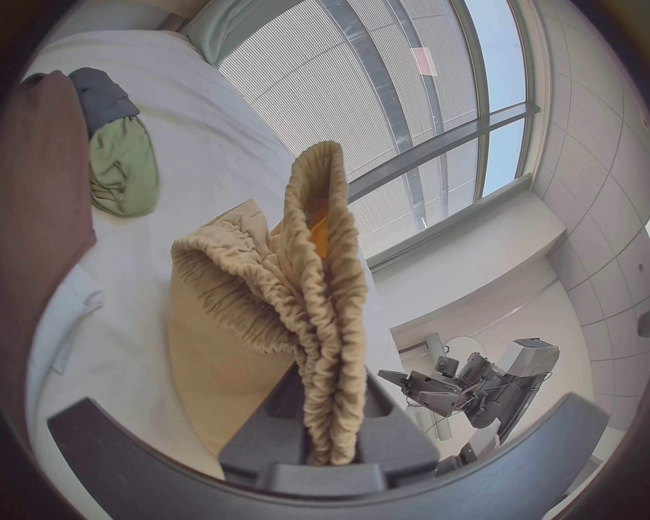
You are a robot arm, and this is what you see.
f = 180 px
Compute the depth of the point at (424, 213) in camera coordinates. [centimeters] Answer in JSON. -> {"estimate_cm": 175.3}
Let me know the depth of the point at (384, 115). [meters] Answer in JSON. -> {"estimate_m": 0.972}
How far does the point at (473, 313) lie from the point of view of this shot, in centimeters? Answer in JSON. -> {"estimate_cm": 191.4}
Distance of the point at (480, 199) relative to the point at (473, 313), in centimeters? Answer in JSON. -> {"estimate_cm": 150.7}
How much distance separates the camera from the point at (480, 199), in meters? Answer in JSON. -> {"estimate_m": 1.614}
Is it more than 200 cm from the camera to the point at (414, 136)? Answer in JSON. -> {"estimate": false}
